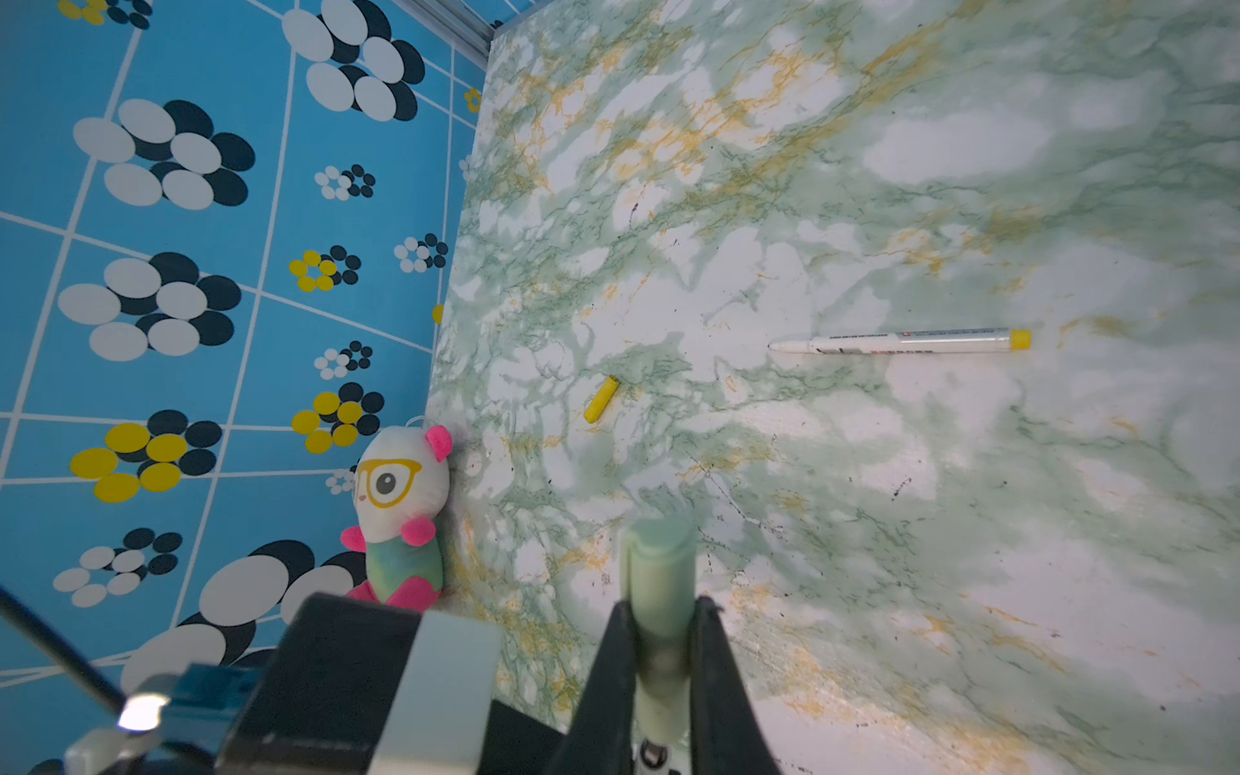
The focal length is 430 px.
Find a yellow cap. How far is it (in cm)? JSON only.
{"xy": [600, 398], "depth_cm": 36.0}
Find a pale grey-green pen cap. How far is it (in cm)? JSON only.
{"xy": [657, 564], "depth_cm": 8.6}
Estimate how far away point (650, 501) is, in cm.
32.6
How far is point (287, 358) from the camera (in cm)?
50.2
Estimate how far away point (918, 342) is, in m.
0.23
